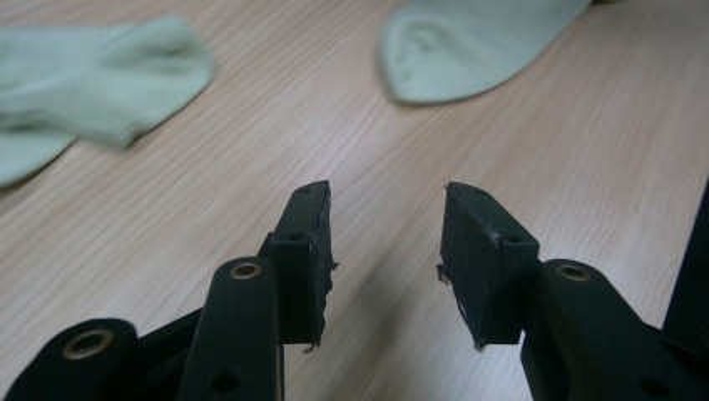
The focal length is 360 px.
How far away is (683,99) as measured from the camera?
0.18m

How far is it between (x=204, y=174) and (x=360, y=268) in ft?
0.25

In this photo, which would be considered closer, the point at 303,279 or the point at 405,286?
the point at 303,279

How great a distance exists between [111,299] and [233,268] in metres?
0.08

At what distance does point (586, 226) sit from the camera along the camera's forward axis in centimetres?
14.5

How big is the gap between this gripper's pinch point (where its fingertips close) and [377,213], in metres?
0.03

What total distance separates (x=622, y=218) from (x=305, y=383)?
0.457 feet

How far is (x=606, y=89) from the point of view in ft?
0.60

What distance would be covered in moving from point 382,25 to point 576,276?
0.583 ft

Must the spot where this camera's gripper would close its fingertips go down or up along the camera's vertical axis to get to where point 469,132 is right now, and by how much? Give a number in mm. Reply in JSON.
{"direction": "up", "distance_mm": 39}

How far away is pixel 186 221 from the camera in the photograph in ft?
0.46

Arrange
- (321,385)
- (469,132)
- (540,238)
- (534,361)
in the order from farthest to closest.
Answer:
(469,132), (540,238), (321,385), (534,361)

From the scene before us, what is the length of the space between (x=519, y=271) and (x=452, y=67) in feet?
0.45

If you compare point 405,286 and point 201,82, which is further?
point 201,82

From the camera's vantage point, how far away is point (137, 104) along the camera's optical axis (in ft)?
0.54

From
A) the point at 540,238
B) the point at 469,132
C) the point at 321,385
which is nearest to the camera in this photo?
the point at 321,385

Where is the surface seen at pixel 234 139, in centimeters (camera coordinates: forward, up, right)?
(16.2, 2.7, -5.3)

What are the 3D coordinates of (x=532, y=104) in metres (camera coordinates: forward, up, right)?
(0.177, 0.047, 0.087)

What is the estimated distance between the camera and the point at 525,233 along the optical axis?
75mm

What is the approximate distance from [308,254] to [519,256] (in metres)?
0.04

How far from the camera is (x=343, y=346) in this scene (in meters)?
0.12

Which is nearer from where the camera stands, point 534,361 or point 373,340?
point 534,361

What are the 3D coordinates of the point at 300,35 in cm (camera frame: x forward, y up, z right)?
(19.7, 9.0, -3.0)

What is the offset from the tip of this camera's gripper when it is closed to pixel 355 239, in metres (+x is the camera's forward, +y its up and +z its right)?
(0.026, -0.007, -0.009)

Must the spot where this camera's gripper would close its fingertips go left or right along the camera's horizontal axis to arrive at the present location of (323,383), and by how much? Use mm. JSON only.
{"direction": "left", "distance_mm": 20}

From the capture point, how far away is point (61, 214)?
0.14 meters

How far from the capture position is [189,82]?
177 mm
